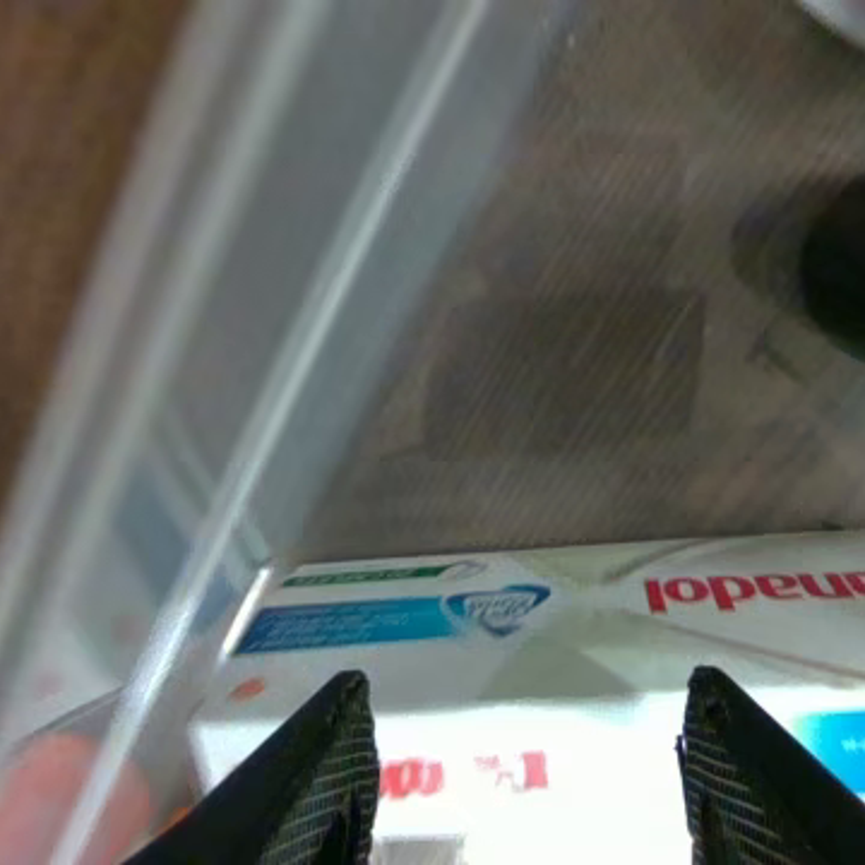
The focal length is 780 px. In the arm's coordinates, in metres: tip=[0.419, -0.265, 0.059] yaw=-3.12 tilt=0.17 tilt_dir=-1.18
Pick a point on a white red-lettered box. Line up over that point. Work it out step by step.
White red-lettered box: pixel (529, 649)
Going straight down, the gripper lands at: (540, 609)
Error right in the image ≈ -0.001 m
Error up in the image ≈ -0.004 m
Image right, in the arm's axes = (cos(yaw), sin(yaw)) = (cos(-3.12), sin(-3.12)) = (-1.000, -0.022)
Image up, in the arm's axes = (-sin(yaw), cos(yaw)) = (0.022, -1.000)
Move = error right · image right + error up · image up = -0.001 · (-1.000, -0.022) + (-0.004) · (0.022, -1.000) = (0.001, 0.004) m
Target = tip + move = (0.419, -0.265) + (0.001, 0.004) = (0.420, -0.261) m
Length of the move = √(0.001² + 0.004²) = 0.004 m
Lined up before moving (within 0.02 m)? 0.004 < 0.02, so yes
